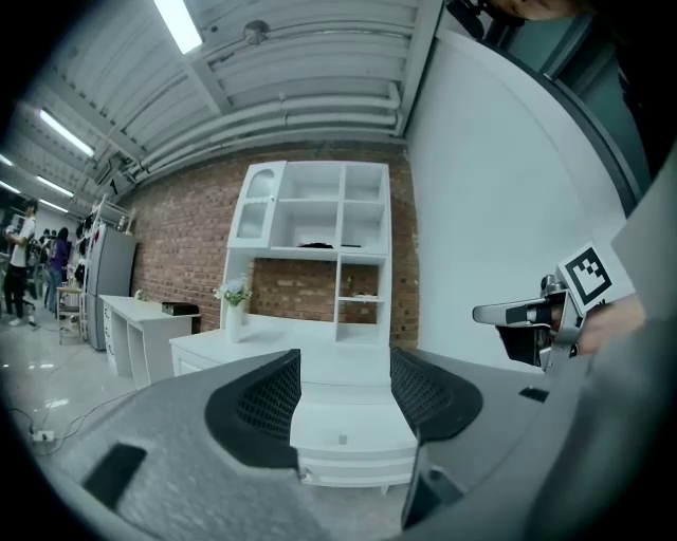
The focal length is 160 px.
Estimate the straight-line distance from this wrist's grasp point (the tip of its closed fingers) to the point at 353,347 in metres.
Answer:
0.719

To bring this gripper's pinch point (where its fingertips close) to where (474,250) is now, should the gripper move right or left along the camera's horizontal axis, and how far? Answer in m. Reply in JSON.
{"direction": "right", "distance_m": 0.559}

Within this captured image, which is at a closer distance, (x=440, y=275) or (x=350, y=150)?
(x=440, y=275)

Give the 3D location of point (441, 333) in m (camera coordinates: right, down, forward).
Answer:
(0.550, 0.347, 0.768)

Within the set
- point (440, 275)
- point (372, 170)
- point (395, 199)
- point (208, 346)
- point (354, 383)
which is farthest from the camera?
point (395, 199)

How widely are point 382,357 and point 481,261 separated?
1.895 feet

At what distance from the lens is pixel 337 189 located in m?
1.140

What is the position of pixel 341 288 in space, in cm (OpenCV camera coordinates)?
(-0.6, 12.8, 110.6)

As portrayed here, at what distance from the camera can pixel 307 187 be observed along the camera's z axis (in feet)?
3.790

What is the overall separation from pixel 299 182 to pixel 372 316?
44.84 inches

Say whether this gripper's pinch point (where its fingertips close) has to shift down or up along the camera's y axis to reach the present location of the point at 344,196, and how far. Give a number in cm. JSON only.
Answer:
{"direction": "up", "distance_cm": 50.3}

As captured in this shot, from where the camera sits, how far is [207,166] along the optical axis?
1329 mm

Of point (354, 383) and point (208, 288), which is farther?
point (208, 288)

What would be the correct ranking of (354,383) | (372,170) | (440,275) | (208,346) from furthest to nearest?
(372,170)
(440,275)
(208,346)
(354,383)

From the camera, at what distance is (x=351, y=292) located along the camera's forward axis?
3.619 feet

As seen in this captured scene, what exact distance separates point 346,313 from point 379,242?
1.759 feet

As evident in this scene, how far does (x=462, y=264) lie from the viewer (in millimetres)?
649

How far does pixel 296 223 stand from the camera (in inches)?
43.70

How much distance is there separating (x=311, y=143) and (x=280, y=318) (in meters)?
1.629

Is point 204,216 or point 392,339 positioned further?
point 204,216

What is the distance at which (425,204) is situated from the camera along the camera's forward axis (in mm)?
1022

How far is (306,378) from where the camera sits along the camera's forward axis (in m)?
0.434

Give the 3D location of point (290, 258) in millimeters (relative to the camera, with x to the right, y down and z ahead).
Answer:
(-359, -86, 1076)

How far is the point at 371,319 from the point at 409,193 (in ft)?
3.511

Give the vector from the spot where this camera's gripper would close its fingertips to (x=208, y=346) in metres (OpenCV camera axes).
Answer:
(-0.567, 0.264, 0.410)

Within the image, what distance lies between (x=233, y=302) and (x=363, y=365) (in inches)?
24.38

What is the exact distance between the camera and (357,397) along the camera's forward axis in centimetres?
44.5
